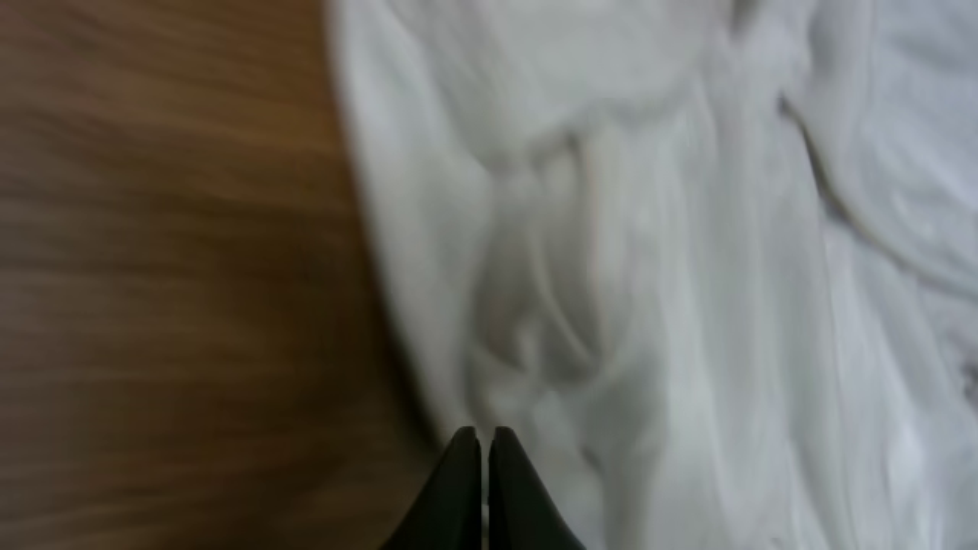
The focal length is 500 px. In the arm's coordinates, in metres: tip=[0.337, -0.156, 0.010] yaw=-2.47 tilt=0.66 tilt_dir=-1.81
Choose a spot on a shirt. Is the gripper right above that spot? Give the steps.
Shirt: pixel (642, 229)
Where the gripper would land: (429, 412)
Offset right in the picture ≈ 0.072 m
Offset up in the picture ≈ 0.045 m
Picture right, in the arm's axes = (cos(yaw), sin(yaw)) = (cos(-2.47), sin(-2.47)) = (-0.783, -0.622)
Picture up, in the arm's axes = (-sin(yaw), cos(yaw)) = (0.622, -0.783)
Move = offset right × picture right + offset up × picture up = 0.072 × (-0.783, -0.622) + 0.045 × (0.622, -0.783) = (-0.028, -0.080) m
Goal = tip + move = (0.337, -0.156) + (-0.028, -0.080) = (0.309, -0.236) m
Distance to move = √((-0.028)² + (-0.080)²) = 0.085 m
Lined up (within 0.02 m)? 0.085 ≥ 0.02, so no
